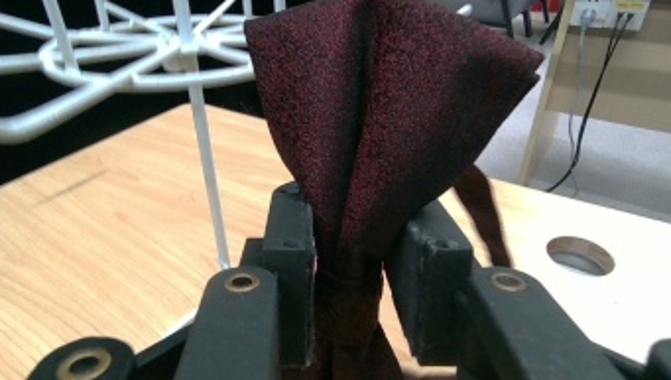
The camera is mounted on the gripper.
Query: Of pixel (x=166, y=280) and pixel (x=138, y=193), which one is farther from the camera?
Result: Pixel (x=138, y=193) sits farther back.
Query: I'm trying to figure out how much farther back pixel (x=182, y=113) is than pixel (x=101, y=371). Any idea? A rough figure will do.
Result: 57 cm.
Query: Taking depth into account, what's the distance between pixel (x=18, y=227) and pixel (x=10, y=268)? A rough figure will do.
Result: Estimated: 6 cm.
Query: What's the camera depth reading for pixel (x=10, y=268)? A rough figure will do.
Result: About 35 cm from the camera.
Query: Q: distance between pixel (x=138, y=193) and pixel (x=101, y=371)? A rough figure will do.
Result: Around 42 cm.
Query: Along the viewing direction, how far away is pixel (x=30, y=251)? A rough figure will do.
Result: Maybe 36 cm.
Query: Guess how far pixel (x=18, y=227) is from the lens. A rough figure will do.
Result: Its depth is about 39 cm.
